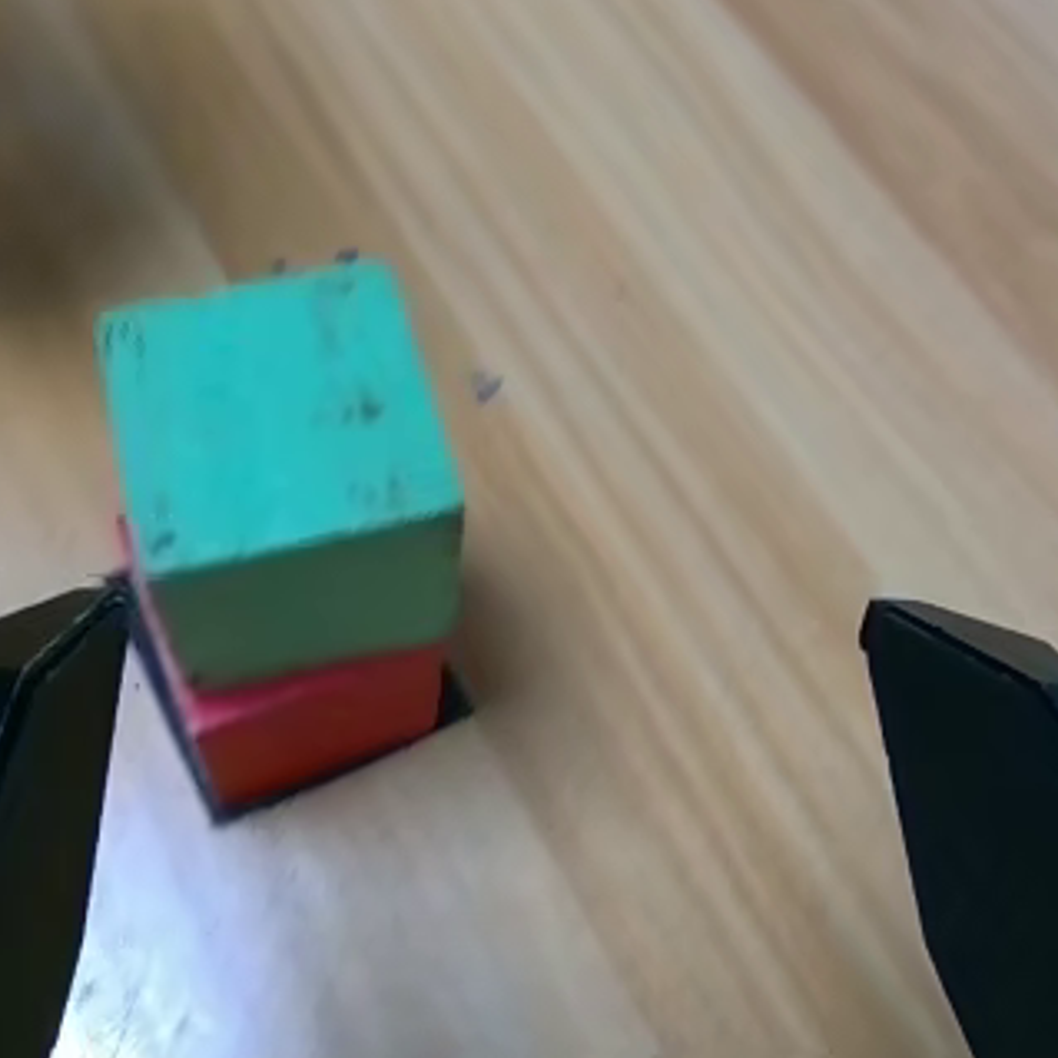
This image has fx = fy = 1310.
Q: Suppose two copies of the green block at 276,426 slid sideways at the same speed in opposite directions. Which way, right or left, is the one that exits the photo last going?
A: right
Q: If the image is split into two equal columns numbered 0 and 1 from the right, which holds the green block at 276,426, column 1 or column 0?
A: column 1
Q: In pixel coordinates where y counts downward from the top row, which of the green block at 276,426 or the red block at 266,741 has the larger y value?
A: the red block
